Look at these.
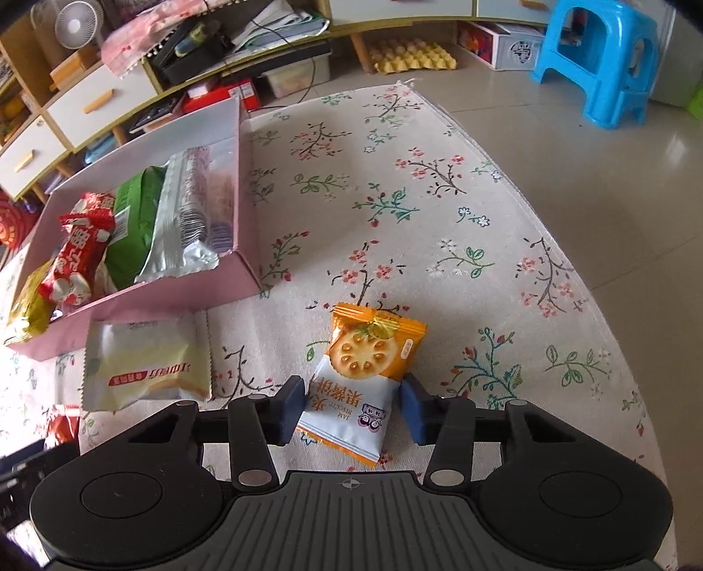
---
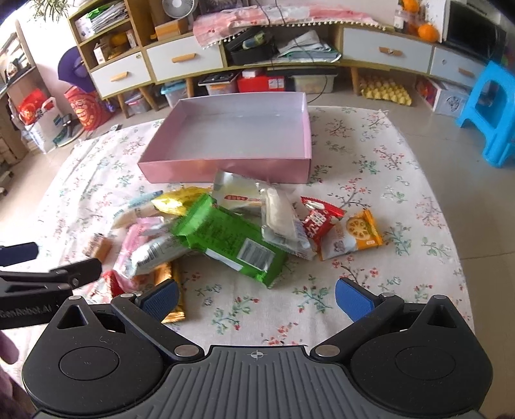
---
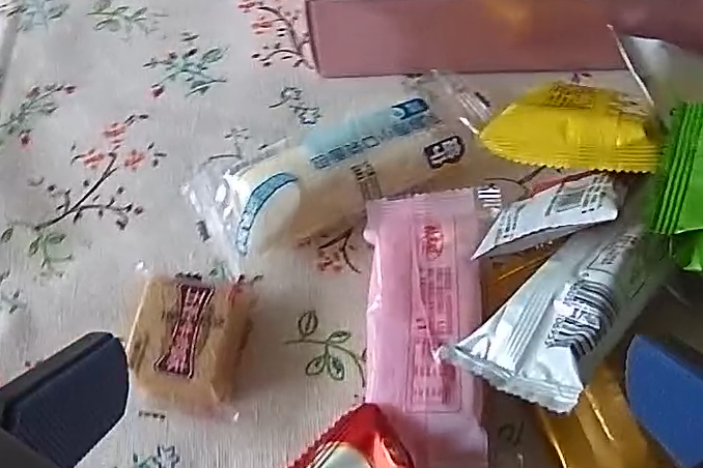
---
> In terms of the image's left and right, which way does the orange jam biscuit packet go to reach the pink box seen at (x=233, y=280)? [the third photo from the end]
left
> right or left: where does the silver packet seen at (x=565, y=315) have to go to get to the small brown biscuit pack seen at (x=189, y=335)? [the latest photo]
left
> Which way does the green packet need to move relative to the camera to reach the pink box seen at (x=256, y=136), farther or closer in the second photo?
farther
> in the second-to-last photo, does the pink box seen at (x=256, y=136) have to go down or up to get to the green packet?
down
